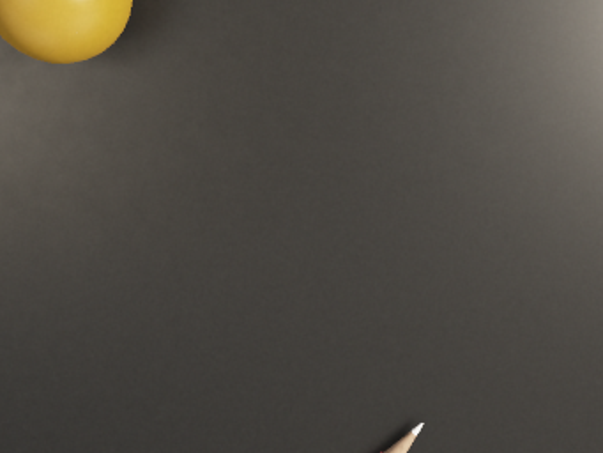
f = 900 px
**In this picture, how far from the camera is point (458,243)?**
286 mm.

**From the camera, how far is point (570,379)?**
296 mm.

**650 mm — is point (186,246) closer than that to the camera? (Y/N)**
Y.

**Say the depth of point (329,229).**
286 mm.

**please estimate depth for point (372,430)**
302 mm.

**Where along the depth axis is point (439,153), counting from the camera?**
279 mm.

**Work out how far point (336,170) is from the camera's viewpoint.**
281 mm.

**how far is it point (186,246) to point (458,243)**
87 mm.

